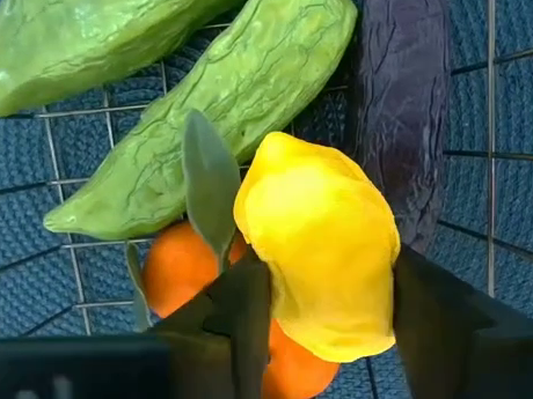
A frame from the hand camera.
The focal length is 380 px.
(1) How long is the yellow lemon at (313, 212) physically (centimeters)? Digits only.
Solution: 6.3
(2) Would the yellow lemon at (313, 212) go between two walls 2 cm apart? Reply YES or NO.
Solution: NO
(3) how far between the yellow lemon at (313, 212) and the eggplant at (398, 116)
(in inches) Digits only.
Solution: 2.0
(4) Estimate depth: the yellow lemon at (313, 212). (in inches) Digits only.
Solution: 3.5
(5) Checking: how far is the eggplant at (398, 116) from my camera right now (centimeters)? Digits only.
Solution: 11.9
